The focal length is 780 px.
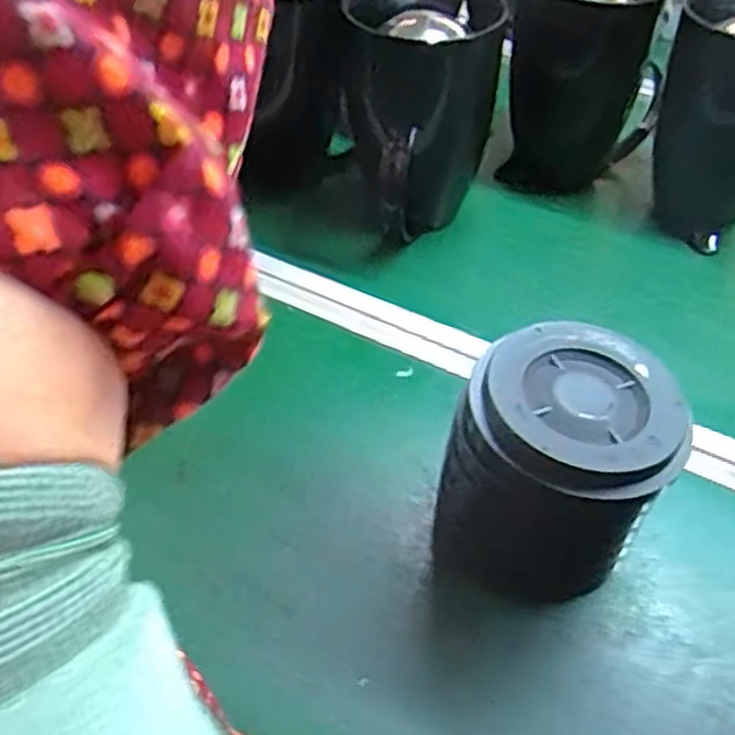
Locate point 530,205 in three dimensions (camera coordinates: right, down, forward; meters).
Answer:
(0.163, -0.160, 0.782)

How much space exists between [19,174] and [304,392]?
444mm

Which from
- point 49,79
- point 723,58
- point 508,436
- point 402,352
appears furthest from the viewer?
point 723,58

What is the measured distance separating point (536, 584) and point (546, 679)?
0.057 meters

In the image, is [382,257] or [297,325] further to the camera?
[382,257]

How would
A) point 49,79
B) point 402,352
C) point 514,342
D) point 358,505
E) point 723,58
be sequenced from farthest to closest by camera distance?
point 723,58
point 402,352
point 358,505
point 514,342
point 49,79

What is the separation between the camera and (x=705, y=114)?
745mm

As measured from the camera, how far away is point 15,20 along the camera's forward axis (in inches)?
5.11

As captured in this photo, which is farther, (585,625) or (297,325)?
(297,325)

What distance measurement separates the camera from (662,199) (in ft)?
2.624

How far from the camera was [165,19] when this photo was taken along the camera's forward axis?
0.584 feet

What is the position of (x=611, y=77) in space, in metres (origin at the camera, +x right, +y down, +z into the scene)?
(0.249, -0.293, 0.804)

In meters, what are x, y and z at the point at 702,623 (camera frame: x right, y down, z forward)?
(0.203, 0.154, 0.452)

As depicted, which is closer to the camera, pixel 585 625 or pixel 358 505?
pixel 585 625

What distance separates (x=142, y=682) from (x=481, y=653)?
0.347 meters

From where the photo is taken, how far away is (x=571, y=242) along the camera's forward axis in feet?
2.400

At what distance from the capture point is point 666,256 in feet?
2.368

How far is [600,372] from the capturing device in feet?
1.427

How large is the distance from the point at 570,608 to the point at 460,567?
2.78 inches

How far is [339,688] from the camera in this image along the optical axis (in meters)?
0.421

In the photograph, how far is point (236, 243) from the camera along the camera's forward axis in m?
0.159
